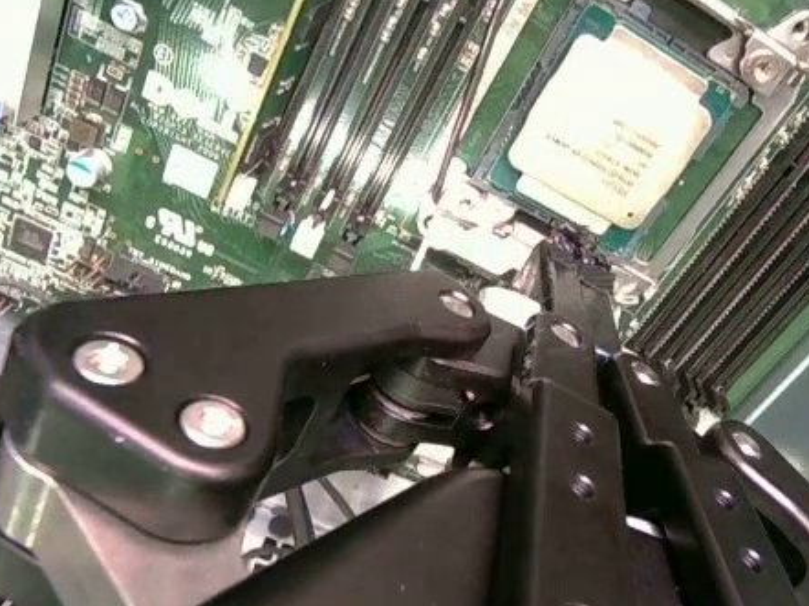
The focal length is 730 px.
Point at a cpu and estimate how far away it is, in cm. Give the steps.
Pixel: (617, 130)
Edges: (567, 201), (663, 53)
Span in pixels = sqrt((663 - 567)**2 + (201 - 53)**2) = 176 px
Real span ~ 4.4 cm
Distance from the camera = focal length * real span / span in pixels = 730 * 4.4 / 176 = 18.3 cm
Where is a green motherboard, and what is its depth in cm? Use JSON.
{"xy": [182, 30], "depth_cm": 18.4}
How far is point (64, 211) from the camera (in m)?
0.21
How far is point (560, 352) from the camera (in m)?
0.12
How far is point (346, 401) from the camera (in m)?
0.11
